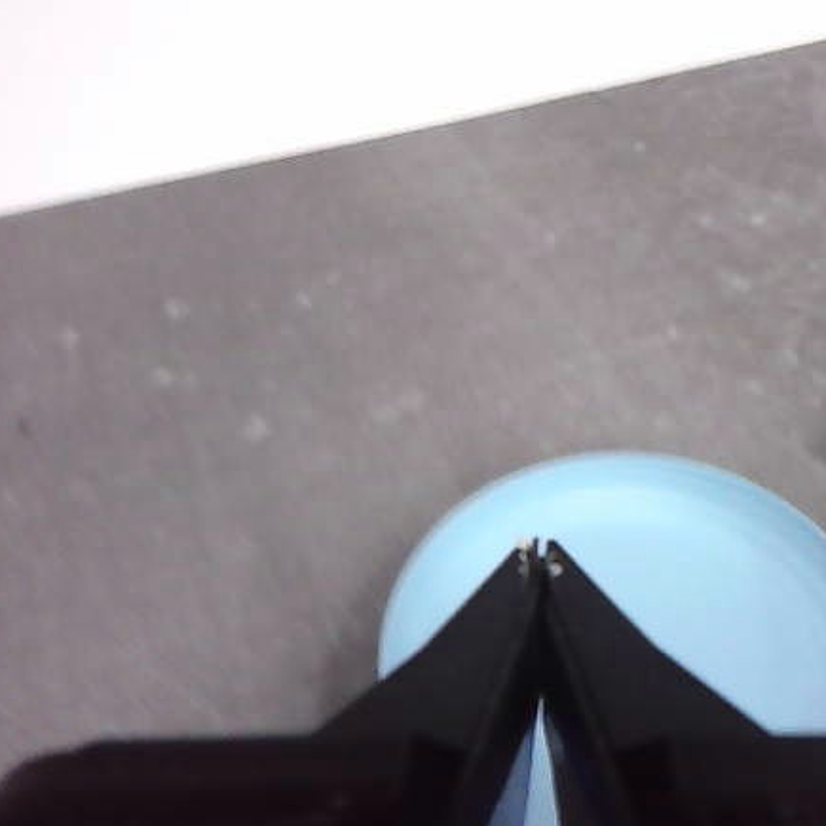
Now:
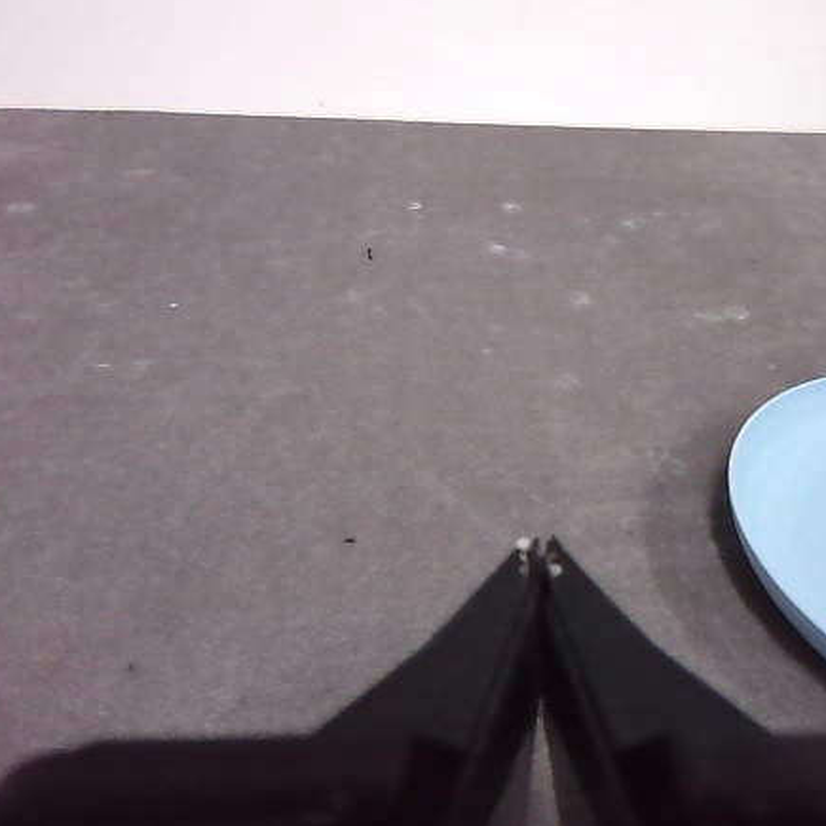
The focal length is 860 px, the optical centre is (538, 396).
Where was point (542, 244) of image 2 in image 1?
[212, 356]
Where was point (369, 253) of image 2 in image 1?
[23, 426]
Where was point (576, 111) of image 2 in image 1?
[236, 149]
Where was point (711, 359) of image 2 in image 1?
[386, 472]
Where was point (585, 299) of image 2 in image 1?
[261, 424]
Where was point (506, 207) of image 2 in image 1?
[171, 311]
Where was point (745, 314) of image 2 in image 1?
[419, 398]
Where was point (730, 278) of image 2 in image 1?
[404, 351]
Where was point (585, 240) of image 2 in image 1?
[258, 338]
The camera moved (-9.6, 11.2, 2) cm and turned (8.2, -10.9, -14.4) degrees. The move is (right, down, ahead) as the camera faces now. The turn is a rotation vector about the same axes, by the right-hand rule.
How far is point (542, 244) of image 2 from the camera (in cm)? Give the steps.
Same point in image 1: (212, 356)
Lens distortion: small
Without the rotation = (212, 356) rotated by (-8.2, 10.9, 14.4) degrees = (392, 421)
Shift in y = 421 - 244 = 177 px
Pixels from centre = 421 - 396 = 25 px
Depth = (focal length · move down - pixels from centre · move ahead) / shift = (860 · 11.2 - 25 · 2) / 177 = (9632 - 50) / 177 = 9582 / 177 = 54.1 cm
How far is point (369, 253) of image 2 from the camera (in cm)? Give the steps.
Same point in image 1: (23, 426)
Lens distortion: small
Without the rotation = (23, 426) rotated by (-8.2, 10.9, 14.4) degrees = (215, 442)
Shift in y = 442 - 253 = 189 px
Pixels from centre = 442 - 396 = 46 px
Depth = (focal length · move down - pixels from centre · move ahead) / shift = (860 · 11.2 - 46 · 2) / 189 = (9632 - 92) / 189 = 9540 / 189 = 50.5 cm
